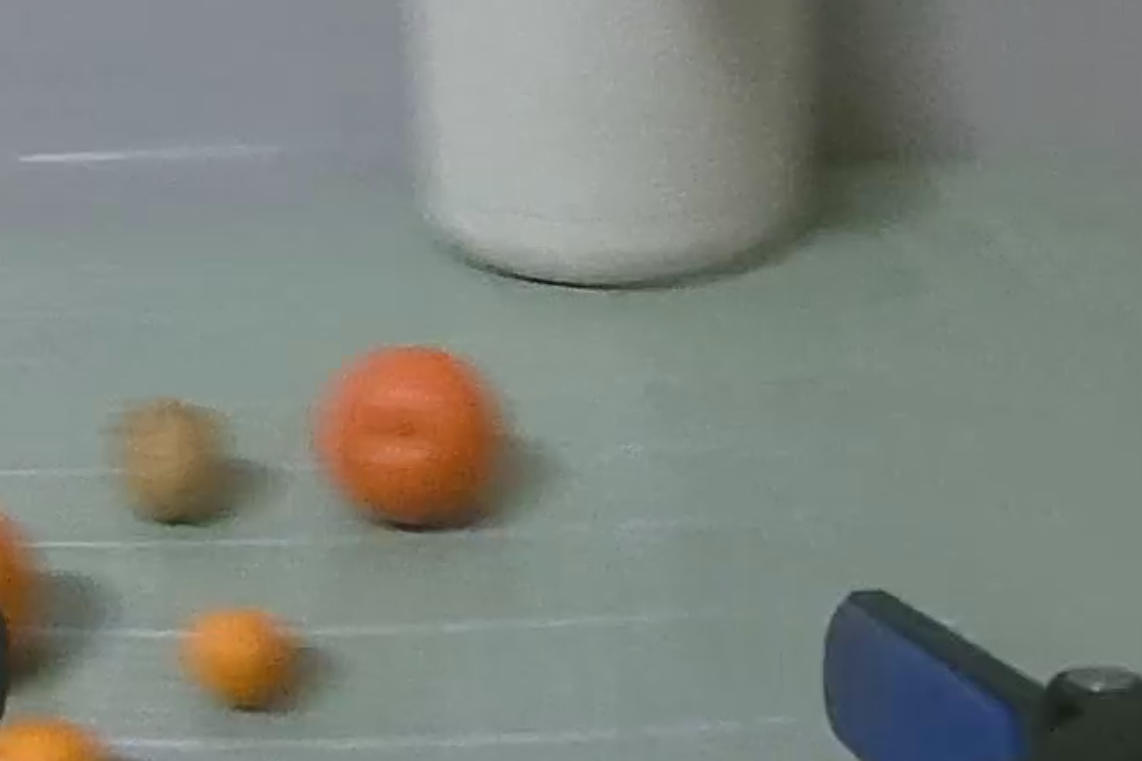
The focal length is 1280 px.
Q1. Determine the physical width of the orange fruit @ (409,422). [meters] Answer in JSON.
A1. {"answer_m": 0.039}

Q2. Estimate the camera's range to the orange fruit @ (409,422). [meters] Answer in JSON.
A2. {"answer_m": 0.259}

